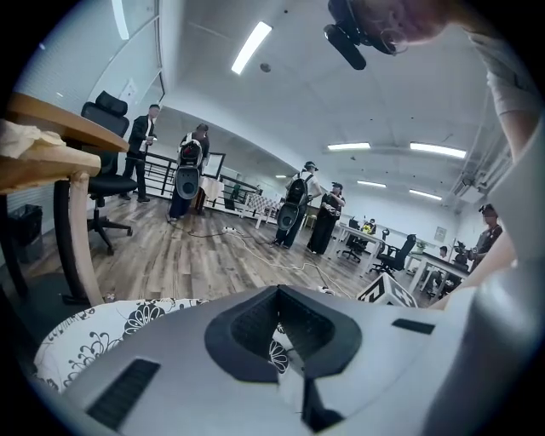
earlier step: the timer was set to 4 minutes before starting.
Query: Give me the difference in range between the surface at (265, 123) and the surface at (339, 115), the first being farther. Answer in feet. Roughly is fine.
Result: 2
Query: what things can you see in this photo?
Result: there are several people, some wearing backpacks, plus office chairs, desks, ceiling lights, a wood floor and a gripper up close.
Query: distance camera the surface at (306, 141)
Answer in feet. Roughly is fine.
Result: 14
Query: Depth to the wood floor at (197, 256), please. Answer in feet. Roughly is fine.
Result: 3
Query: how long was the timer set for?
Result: it was set for 4 minutes.
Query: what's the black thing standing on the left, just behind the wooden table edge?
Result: an office chair
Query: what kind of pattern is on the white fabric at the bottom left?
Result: black floral print
